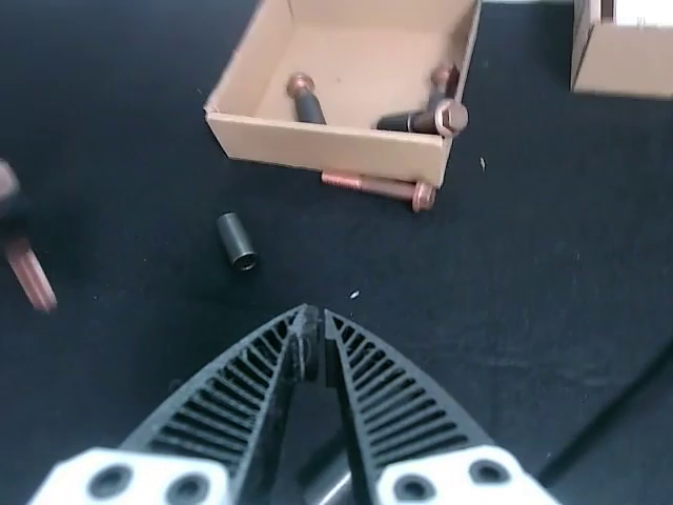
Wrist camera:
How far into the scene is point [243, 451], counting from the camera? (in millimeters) Roughly 85 mm.
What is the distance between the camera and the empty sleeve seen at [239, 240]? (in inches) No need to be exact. Somewhere near 11 in.
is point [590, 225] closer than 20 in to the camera Yes
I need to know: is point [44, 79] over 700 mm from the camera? No
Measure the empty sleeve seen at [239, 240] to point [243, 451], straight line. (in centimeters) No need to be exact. Somewhere around 20 cm.
